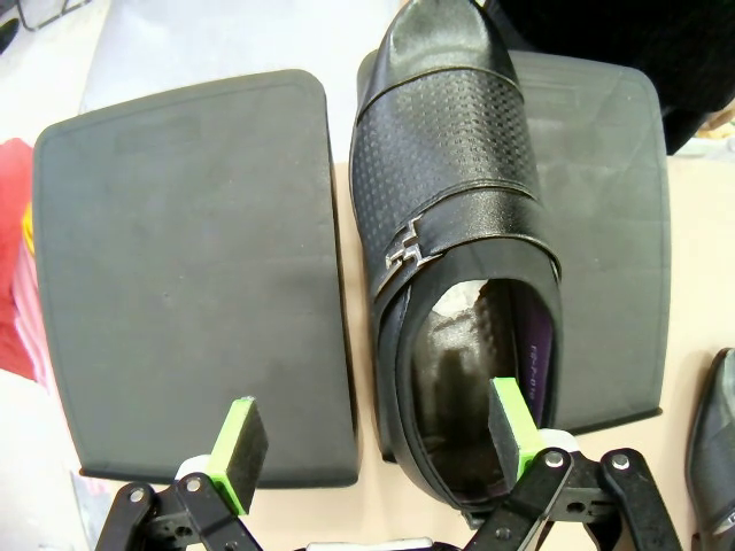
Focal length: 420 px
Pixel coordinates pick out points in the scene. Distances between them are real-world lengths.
Length of the straight line joining the point at 316,447 and the point at 420,158? Answer: 17.6 centimeters
the depth at the point at 78,324? Answer: 22.6 centimeters
Which one is more in the foreground, the point at 420,158 or the point at 314,46? Answer: The point at 420,158
Depth reading at the point at 624,251? Answer: 23.5 centimeters
Determine the distance from the point at 371,210 to the point at 624,251. Answer: 17.1 centimeters
Would the point at 316,447 be more than 47 centimeters from the camera in this shot? Reply YES or NO. Answer: NO
The point at 26,175 or the point at 371,210, farther from camera? Answer: The point at 26,175
